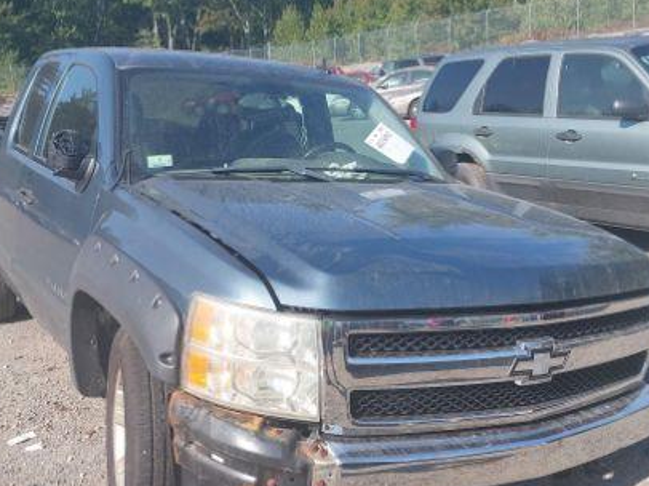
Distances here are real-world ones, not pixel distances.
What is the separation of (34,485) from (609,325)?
96.5 inches

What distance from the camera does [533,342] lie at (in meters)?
2.87

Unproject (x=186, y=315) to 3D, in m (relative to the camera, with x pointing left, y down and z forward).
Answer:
(0.43, 0.23, 2.73)

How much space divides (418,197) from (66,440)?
2029 millimetres

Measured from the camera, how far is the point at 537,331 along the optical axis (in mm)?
2902

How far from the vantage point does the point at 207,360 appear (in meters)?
2.68

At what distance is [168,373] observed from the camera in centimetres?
274

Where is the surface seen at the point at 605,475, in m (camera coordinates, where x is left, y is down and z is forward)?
(-1.12, 0.93, 3.50)

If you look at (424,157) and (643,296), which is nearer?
(643,296)

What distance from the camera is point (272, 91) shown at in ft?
13.9

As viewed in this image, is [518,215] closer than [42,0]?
Yes

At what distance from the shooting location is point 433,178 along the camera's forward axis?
423 centimetres

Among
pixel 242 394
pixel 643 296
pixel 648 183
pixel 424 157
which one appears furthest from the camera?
pixel 648 183

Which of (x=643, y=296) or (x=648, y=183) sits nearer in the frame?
(x=643, y=296)

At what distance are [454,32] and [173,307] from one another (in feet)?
152

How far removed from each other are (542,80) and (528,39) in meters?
34.0

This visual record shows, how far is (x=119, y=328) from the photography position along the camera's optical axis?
3.32 metres

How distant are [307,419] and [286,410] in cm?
7

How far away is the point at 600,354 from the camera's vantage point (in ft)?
10.3

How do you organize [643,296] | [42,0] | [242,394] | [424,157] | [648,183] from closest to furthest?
[242,394] → [643,296] → [424,157] → [648,183] → [42,0]

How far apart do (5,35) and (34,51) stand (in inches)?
136

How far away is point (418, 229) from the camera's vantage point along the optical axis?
10.2 ft

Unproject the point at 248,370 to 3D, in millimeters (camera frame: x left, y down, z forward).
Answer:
(229, 384, 2632)
